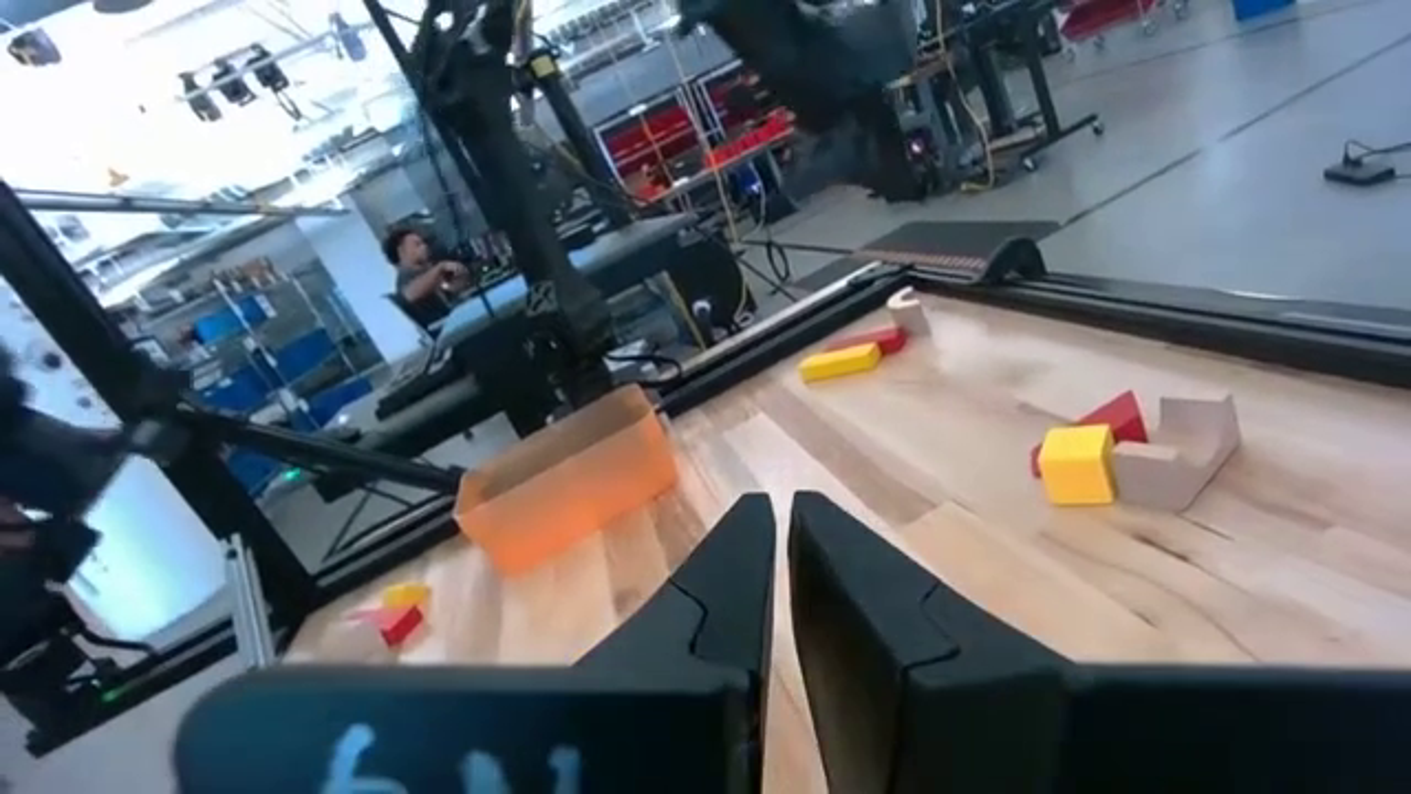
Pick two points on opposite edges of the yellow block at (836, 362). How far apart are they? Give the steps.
Real size ≈ 8.0 cm
Edge pixels: (799, 370), (881, 354)
Apparent size = √((881 − 799)² + (370 − 354)²) = 84 px
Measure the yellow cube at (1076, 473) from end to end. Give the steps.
Real size ≈ 4.0 cm
Edge pixels: (1074, 425), (1078, 502)
Apparent size = √((1078 − 1074)² + (502 − 425)²) = 77 px
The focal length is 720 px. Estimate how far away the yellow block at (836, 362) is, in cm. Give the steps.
Distance from the camera = focal length × real size ÷ apparent size = 720 × 8.0 ÷ 84 = 68.6 cm
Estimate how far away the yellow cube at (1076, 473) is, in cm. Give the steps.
Distance from the camera = focal length × real size ÷ apparent size = 720 × 4.0 ÷ 77 = 37.4 cm
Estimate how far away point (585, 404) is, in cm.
73.8
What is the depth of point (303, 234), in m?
4.594
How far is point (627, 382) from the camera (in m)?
0.707
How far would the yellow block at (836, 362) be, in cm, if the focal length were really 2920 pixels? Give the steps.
Distance from the camera = focal length × real size ÷ apparent size = 2920 × 8.0 ÷ 84 = 278.1 cm
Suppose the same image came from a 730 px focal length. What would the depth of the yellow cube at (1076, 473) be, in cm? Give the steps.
Distance from the camera = focal length × real size ÷ apparent size = 730 × 4.0 ÷ 77 = 37.9 cm
